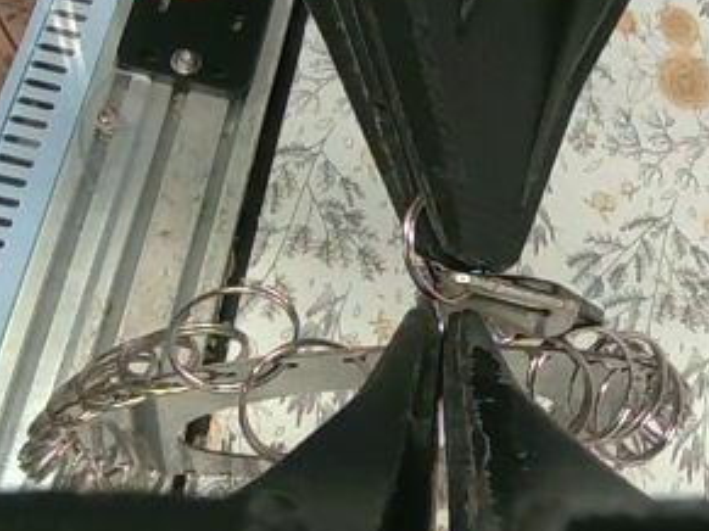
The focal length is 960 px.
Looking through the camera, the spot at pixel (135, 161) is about 49.4 centimetres away.
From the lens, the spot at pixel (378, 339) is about 48.3 centimetres away.
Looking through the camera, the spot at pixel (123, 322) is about 46.6 centimetres away.
